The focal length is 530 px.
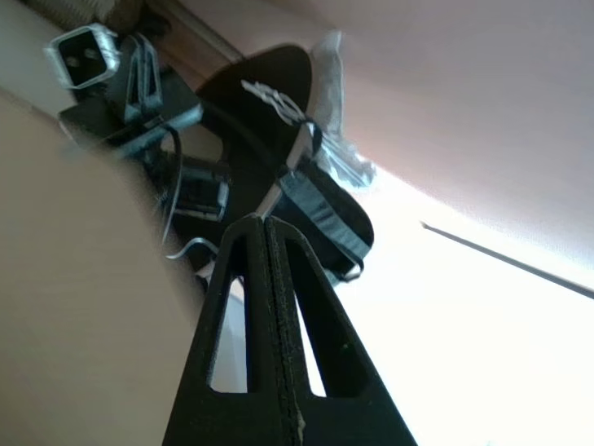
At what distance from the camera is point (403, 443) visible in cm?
7.4

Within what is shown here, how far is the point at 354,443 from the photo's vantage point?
0.240 feet

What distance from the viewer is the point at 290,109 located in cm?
80.1

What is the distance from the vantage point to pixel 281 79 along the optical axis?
890mm

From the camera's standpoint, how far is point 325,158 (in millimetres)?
860

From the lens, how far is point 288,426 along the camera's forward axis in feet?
0.245

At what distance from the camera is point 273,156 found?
78.1 centimetres

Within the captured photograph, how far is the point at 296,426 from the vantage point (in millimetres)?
75

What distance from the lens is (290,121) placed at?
2.621ft
